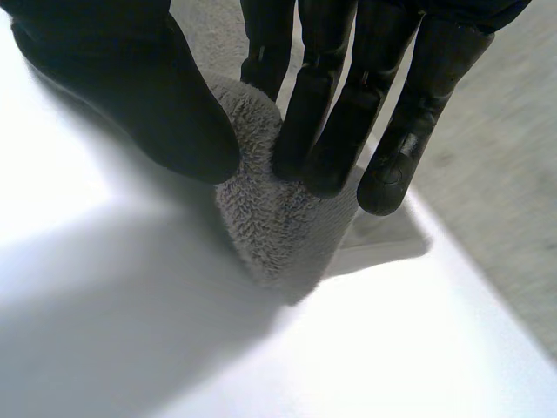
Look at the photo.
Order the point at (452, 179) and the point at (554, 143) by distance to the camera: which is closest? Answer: point at (554, 143)
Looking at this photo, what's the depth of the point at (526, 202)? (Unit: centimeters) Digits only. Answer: 52
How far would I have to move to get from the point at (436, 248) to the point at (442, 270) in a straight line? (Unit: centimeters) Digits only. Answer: 4
